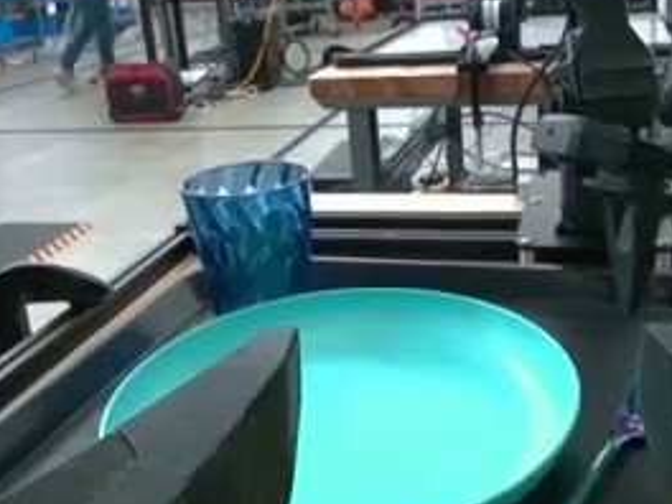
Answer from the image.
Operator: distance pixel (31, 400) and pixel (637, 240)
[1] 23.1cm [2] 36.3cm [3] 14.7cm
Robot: [2]
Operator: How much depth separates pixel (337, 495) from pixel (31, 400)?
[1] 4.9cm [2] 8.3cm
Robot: [2]
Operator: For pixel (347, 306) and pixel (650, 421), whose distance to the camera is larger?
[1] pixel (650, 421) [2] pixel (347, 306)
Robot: [2]
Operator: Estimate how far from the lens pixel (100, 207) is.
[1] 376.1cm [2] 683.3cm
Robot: [1]
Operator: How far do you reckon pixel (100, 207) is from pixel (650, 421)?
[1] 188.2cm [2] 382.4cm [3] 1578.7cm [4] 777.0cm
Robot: [2]
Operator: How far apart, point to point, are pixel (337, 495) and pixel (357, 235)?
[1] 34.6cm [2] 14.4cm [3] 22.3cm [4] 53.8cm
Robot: [1]
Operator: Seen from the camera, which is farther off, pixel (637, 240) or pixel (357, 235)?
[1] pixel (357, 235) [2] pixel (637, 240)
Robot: [1]
